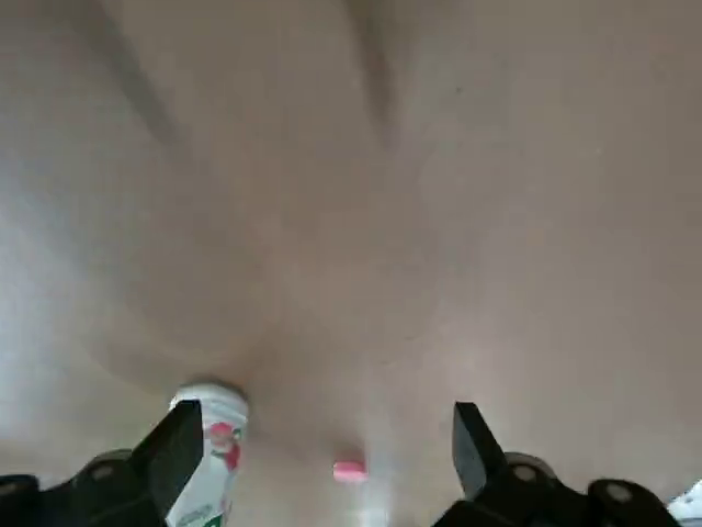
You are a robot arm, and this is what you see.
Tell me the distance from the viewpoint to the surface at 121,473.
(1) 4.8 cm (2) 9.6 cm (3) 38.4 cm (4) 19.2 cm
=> 2
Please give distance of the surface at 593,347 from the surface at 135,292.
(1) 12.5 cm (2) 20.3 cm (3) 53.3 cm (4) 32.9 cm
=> 4
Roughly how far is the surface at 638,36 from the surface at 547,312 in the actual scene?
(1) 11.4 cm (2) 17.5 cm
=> 2
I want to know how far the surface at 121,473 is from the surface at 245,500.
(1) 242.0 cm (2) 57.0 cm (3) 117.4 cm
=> 2
